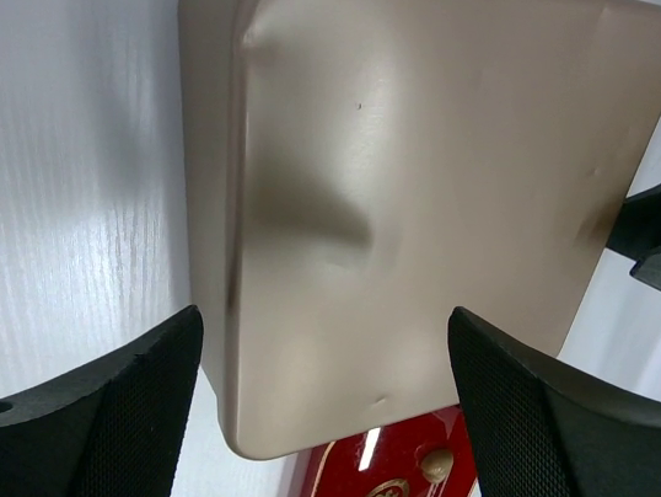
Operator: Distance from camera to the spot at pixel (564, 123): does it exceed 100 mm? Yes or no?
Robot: Yes
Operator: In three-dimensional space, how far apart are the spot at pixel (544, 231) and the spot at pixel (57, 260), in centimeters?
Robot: 19.6
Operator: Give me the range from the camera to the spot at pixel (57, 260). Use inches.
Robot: 7.1
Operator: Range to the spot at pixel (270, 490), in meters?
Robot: 0.295
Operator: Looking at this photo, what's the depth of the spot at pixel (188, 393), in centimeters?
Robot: 12.8
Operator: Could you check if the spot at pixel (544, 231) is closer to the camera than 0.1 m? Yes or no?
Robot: No
